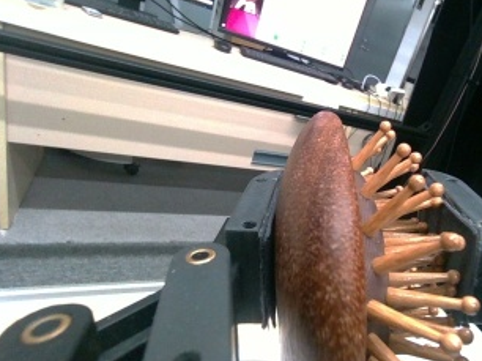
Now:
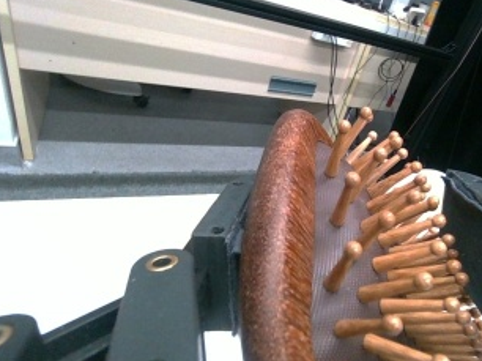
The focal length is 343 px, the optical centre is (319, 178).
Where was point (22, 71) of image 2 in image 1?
[10, 145]
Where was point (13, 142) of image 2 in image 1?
out of view
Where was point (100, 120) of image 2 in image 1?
[86, 188]
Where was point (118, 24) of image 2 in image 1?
[107, 103]
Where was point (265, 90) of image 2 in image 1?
[249, 163]
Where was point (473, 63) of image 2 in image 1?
[448, 142]
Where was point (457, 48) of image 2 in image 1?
[432, 127]
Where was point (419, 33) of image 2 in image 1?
[400, 111]
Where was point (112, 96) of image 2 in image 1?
[104, 164]
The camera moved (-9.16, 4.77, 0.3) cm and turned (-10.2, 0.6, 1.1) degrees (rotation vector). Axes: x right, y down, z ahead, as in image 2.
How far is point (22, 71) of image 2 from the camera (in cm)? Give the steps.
Same point in image 1: (10, 145)
Lens distortion: small
Corrected for the turn = (10, 145) rotated by (10.2, -0.6, -1.1) degrees = (-8, 87)
Parallax in x = -8 - 22 = -30 px
Pixels from centre = -8 - 319 = -327 px
Depth = (focal length × move right - pixels from centre × move ahead) / parallax = (343 × (-9.16) - (-327) × 0.3) / (-30) = (-3141.88 - (-98.1)) / (-30) = -3043.78 / (-30) = 101.5 cm
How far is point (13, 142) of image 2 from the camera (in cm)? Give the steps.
Same point in image 1: out of view, so can't triangulate
Estimated depth ≈ 107.7 cm
